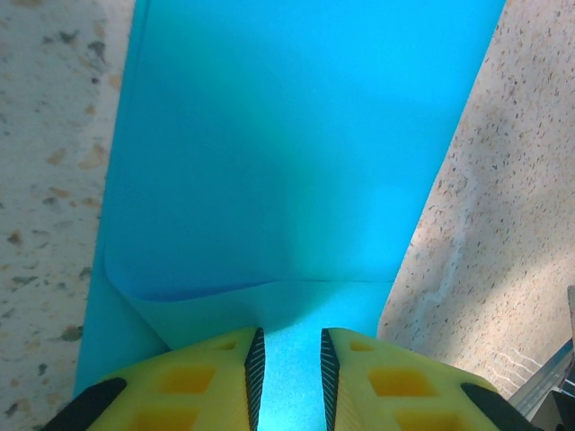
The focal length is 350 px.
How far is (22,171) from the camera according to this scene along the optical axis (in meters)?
0.05

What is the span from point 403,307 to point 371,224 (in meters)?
0.05

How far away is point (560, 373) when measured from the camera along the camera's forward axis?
1.547 feet

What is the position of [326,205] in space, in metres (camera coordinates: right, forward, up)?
(0.010, 0.094, 0.003)

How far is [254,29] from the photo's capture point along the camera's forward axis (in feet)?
0.22

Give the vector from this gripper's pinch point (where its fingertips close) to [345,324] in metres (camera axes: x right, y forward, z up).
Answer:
(0.018, 0.023, -0.002)

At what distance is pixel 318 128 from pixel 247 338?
0.171 ft

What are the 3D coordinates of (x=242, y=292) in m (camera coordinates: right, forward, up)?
(-0.011, 0.086, -0.019)

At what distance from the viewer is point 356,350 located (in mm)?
75

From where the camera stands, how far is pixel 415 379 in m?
0.07

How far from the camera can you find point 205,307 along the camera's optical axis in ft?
0.27

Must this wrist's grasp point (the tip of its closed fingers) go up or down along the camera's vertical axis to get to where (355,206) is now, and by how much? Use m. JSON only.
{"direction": "up", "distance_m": 0.037}

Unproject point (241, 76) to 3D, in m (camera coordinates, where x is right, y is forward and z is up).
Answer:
(-0.009, 0.069, 0.027)

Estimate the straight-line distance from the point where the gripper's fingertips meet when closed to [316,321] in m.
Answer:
0.02

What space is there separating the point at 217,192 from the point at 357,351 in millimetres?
45

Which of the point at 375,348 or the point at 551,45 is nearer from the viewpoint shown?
the point at 375,348

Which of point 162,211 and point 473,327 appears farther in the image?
point 473,327

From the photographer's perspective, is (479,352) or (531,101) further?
(479,352)

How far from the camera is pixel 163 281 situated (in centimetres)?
7.2

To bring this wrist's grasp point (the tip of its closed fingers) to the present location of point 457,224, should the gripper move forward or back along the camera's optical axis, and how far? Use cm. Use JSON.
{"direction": "forward", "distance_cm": 5.1}

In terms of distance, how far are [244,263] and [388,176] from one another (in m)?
0.05

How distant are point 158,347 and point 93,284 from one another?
0.076 feet

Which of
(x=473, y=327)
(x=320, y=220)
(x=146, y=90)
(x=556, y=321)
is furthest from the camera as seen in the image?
(x=556, y=321)

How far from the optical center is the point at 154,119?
61 millimetres

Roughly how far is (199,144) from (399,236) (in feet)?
0.26

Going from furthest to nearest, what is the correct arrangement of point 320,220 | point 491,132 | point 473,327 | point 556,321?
point 556,321 > point 473,327 > point 491,132 > point 320,220

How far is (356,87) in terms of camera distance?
87 millimetres
